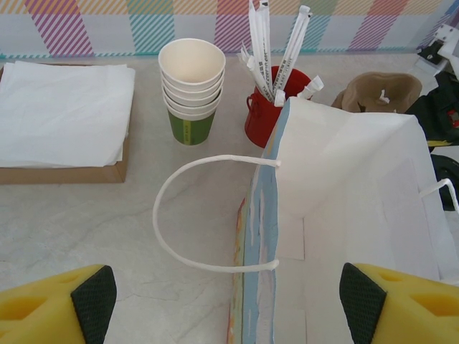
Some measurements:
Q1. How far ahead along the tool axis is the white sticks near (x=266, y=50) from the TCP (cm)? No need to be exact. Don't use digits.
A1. forty-one centimetres

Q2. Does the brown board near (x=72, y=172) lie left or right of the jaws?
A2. left

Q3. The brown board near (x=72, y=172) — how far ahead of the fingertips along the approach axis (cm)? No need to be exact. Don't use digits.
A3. thirty-one centimetres

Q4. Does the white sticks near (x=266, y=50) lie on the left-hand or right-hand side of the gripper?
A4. right

